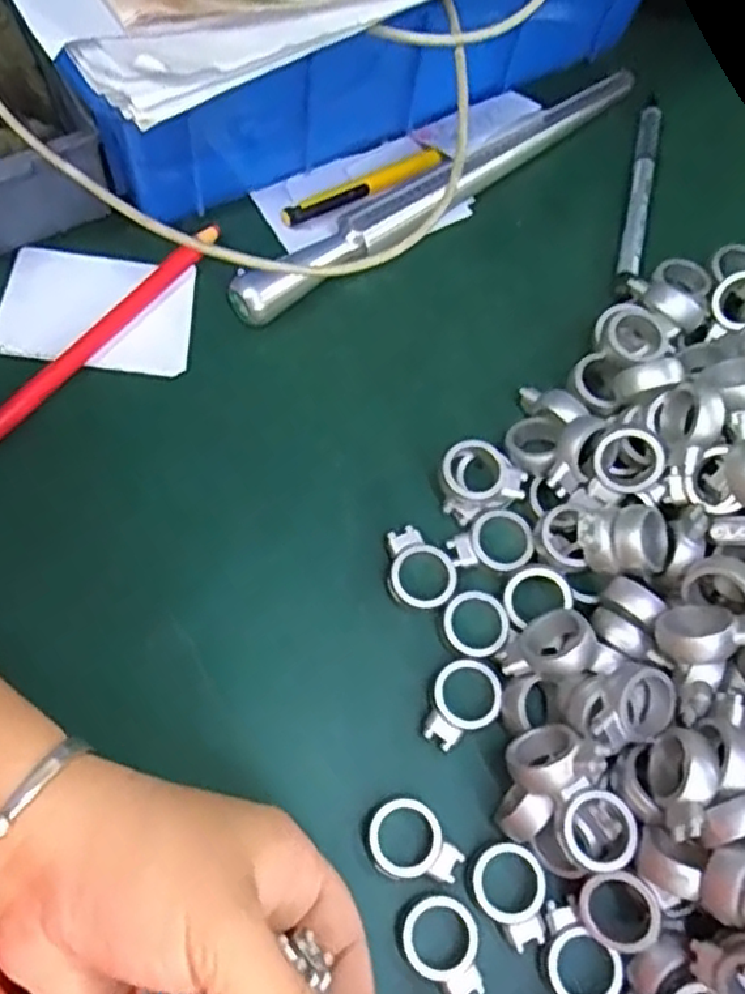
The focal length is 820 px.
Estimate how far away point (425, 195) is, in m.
0.364
